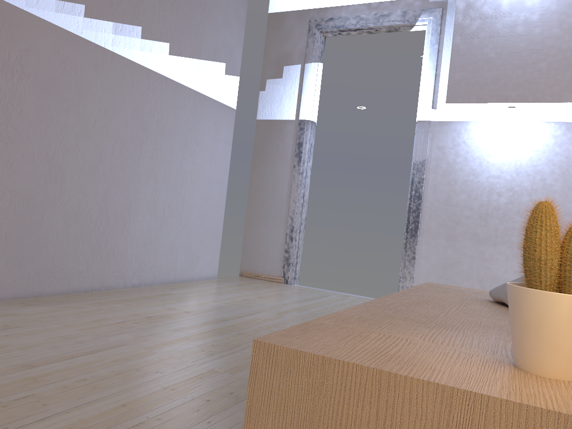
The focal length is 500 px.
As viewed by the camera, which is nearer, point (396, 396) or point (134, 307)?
point (396, 396)

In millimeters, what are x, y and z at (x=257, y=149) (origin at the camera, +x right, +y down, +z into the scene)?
(-238, -535, 4106)

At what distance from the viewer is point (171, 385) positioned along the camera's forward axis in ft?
4.61

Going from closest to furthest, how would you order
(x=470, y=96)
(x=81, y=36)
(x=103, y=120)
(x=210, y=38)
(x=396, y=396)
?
(x=396, y=396) → (x=81, y=36) → (x=103, y=120) → (x=470, y=96) → (x=210, y=38)

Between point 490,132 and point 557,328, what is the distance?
2844mm

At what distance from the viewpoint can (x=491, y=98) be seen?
3115 mm

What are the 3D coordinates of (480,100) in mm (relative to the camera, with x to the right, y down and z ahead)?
(1235, -725, 3142)

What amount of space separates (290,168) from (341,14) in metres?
1.25

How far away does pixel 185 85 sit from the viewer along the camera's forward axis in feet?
10.7

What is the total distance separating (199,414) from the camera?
4.01 ft

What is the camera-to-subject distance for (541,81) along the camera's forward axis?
299cm

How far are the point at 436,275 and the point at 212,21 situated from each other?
2.35m

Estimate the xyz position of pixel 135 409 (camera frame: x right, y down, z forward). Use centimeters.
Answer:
(-37, 48, 121)

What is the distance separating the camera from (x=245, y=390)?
1.43 m

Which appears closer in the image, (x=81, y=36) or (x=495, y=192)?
(x=81, y=36)

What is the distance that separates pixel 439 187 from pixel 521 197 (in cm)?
52

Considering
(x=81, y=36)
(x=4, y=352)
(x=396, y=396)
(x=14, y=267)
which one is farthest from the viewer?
(x=81, y=36)

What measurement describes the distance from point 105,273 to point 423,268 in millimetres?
2084

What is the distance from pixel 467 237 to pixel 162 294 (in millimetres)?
2015

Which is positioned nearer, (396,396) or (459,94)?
(396,396)

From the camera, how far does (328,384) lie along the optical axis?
730 millimetres

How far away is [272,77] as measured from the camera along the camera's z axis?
4.08 m

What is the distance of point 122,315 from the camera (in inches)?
87.3
